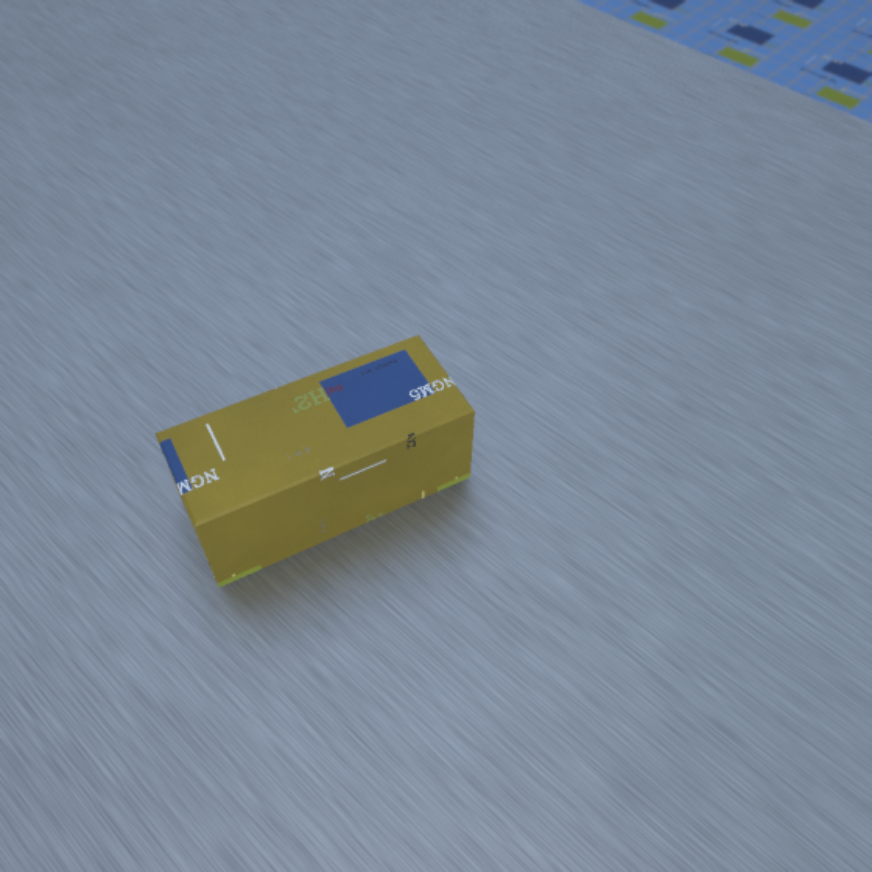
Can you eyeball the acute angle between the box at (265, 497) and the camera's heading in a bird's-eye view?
61°

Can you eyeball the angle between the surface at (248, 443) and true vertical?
90°

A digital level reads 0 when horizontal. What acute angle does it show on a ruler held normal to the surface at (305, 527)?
0°

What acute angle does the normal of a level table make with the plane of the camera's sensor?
52°

